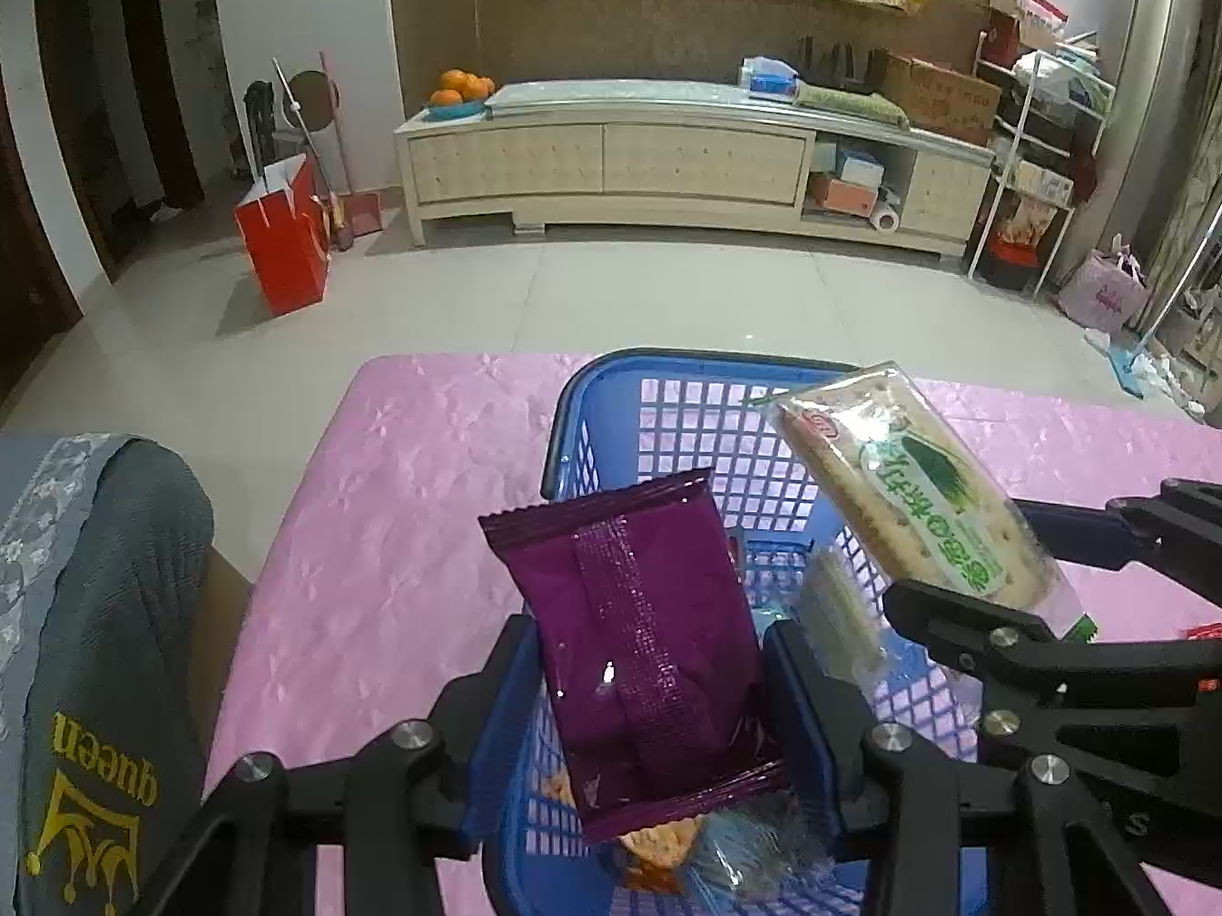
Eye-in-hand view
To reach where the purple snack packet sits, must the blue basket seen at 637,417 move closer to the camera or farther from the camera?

Closer

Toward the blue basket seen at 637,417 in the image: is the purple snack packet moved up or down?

Up

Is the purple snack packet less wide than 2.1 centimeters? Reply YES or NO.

NO

